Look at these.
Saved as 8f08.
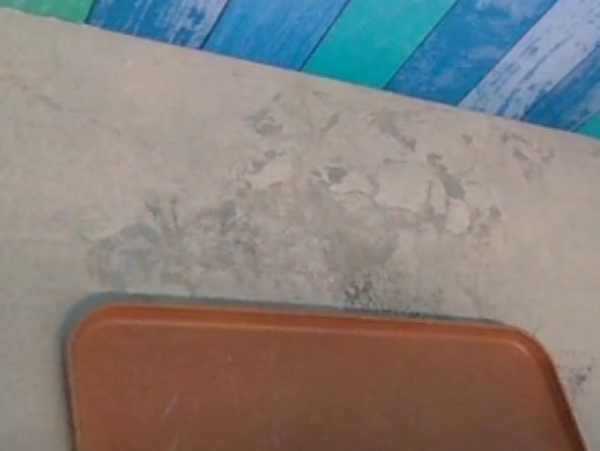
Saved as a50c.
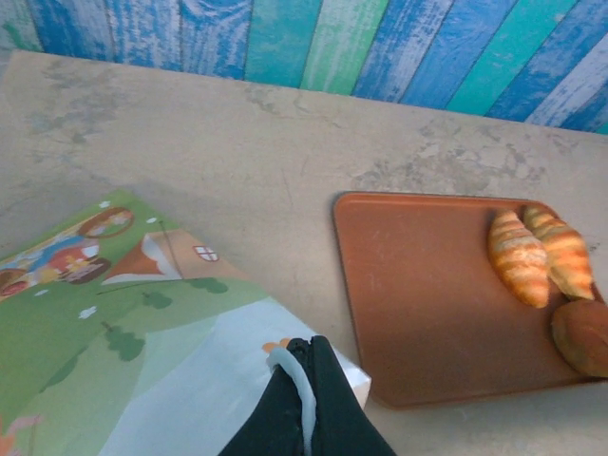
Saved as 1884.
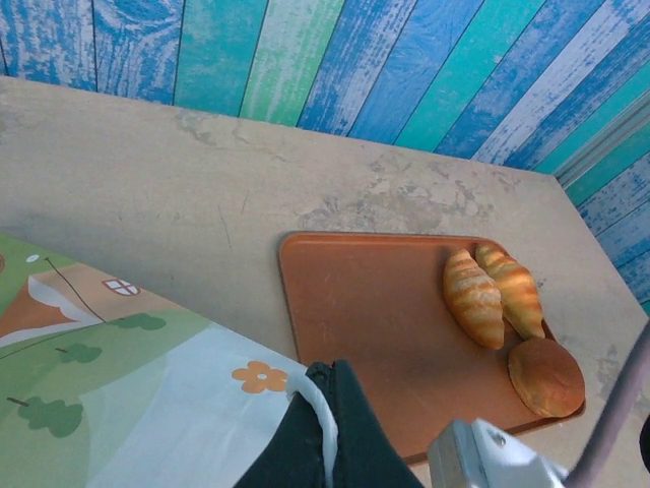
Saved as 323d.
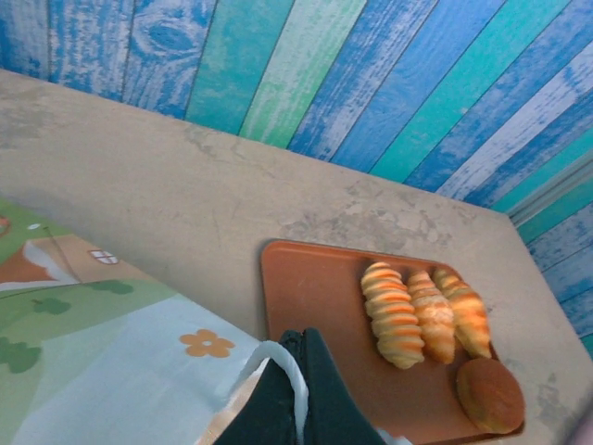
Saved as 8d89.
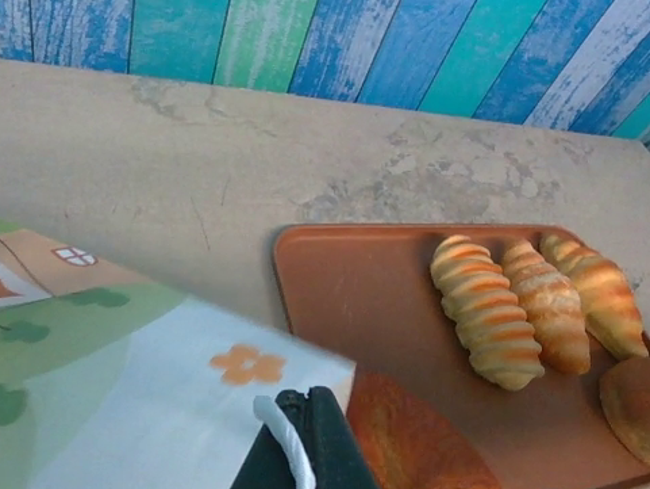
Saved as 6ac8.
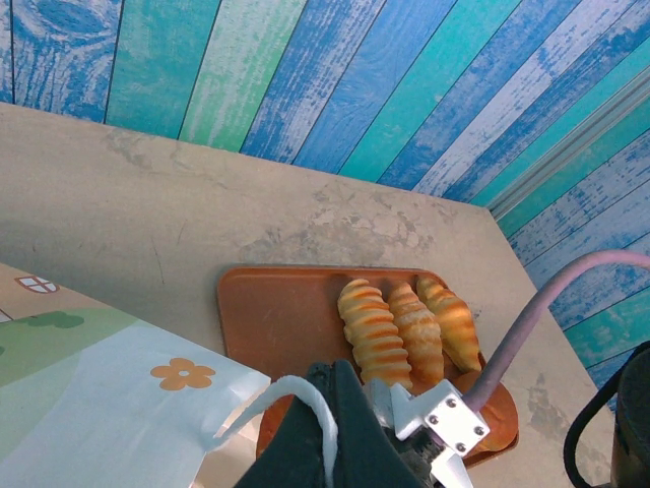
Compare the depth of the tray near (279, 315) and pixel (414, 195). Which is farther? pixel (414, 195)
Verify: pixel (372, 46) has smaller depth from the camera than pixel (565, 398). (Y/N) Y
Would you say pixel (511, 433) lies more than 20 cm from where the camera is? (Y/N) Y
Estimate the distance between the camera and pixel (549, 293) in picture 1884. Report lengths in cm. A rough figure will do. 63
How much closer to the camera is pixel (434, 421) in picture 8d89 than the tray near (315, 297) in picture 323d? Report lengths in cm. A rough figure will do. 11
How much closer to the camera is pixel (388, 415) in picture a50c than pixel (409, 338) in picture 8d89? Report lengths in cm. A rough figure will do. 8
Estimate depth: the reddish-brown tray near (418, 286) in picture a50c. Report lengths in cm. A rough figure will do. 46
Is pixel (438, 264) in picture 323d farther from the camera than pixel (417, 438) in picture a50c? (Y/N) Y
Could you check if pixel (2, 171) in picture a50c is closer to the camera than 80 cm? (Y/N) Y
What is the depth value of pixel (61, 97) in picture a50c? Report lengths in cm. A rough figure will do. 48
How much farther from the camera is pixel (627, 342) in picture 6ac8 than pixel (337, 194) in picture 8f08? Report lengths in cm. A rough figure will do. 12
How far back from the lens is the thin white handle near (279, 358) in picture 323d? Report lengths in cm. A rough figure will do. 7
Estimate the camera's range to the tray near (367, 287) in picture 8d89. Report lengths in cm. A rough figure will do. 47
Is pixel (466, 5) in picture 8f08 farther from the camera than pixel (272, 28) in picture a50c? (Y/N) Y
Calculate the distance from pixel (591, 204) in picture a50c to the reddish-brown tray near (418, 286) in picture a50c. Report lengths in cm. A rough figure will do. 41
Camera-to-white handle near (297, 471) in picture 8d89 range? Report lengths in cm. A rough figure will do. 7
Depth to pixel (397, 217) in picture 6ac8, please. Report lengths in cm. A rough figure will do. 71
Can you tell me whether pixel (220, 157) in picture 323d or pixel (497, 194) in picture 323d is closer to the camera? pixel (220, 157) in picture 323d
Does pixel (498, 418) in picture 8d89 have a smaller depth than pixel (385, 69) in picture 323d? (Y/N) Y
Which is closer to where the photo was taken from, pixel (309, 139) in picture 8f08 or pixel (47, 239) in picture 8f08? pixel (47, 239) in picture 8f08
